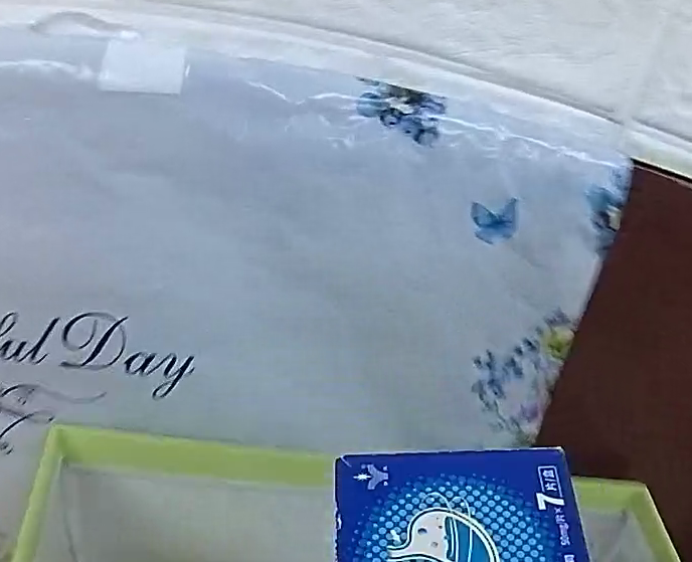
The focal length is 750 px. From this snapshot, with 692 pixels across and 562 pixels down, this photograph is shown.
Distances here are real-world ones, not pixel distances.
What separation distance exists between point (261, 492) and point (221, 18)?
0.195m

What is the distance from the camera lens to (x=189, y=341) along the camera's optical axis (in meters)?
0.291

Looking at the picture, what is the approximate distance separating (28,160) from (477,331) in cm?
18.8

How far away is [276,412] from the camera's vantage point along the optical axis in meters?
0.308

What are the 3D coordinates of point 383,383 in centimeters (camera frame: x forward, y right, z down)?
(30.7, 1.6, 4.2)

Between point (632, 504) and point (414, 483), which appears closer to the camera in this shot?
point (414, 483)

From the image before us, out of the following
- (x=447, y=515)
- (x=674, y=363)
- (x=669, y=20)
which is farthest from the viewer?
(x=674, y=363)

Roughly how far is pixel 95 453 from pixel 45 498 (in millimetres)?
41

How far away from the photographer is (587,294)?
0.299 m

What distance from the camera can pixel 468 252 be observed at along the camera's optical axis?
0.937 ft

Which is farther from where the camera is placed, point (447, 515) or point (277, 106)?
point (277, 106)

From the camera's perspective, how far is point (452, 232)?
0.924ft

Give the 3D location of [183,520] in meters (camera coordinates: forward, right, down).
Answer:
(0.318, -0.075, 0.103)

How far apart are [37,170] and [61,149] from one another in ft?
0.040

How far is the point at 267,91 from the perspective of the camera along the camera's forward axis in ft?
0.842

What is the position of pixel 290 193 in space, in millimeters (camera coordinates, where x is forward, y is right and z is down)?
(271, -21, -32)

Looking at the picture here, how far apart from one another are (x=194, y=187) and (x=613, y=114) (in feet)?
0.546

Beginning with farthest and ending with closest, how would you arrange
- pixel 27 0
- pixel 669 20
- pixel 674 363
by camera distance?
pixel 674 363
pixel 669 20
pixel 27 0

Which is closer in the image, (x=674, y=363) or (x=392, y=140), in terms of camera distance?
(x=392, y=140)

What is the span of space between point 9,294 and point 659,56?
0.273 metres

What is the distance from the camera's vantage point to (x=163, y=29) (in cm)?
26.0

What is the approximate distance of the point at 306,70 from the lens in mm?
260

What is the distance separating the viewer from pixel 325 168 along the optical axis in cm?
26.8
